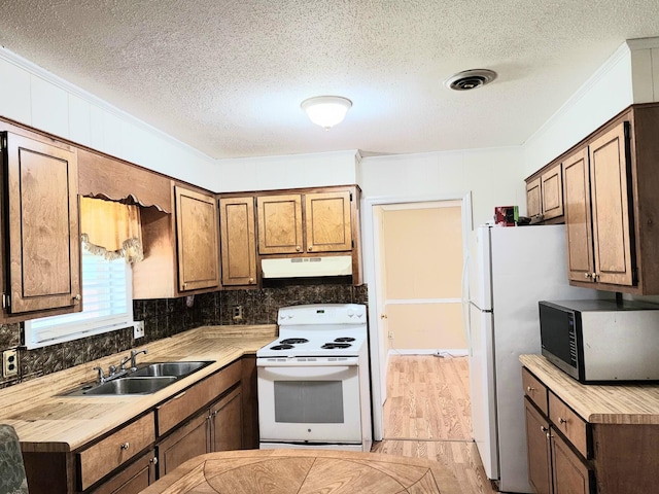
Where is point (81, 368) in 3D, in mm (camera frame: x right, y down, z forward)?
(-1352, 666, 2637)

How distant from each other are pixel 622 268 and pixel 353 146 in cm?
209

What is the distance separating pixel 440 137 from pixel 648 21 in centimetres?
169

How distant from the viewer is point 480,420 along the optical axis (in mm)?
3303

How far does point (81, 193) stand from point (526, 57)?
84.5 inches

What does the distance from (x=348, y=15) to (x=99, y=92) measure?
1357 millimetres

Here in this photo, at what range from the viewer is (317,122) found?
2.66 m

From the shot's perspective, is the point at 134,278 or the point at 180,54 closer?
the point at 180,54

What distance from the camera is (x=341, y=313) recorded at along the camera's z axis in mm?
3951

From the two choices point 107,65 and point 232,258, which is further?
point 232,258

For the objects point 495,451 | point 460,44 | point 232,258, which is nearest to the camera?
point 460,44

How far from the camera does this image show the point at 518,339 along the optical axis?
2.96 meters

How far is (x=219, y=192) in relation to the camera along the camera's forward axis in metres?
3.94

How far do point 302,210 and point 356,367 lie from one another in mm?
1280

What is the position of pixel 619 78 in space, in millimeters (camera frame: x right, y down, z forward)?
(1255, -729, 2092)

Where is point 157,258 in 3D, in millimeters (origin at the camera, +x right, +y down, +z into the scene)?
(-1146, 79, 3211)

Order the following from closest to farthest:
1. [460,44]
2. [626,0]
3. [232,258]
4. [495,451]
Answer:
[626,0] < [460,44] < [495,451] < [232,258]

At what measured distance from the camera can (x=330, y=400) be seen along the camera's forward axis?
330 centimetres

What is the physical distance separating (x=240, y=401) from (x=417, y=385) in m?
2.70

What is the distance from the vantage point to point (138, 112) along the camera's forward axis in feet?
8.80

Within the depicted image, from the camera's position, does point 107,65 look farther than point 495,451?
No

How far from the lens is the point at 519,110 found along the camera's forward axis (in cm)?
288

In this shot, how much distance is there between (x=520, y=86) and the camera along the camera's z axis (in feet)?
8.14
